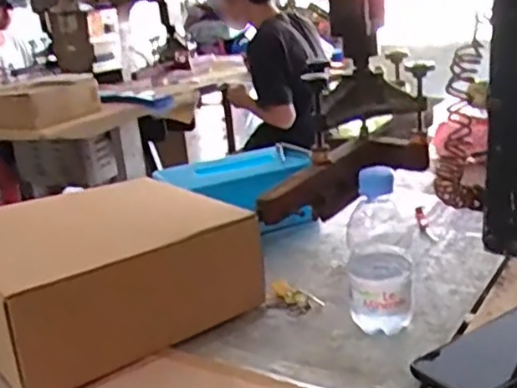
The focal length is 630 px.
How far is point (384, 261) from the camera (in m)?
0.585
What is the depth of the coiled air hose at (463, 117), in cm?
49.3
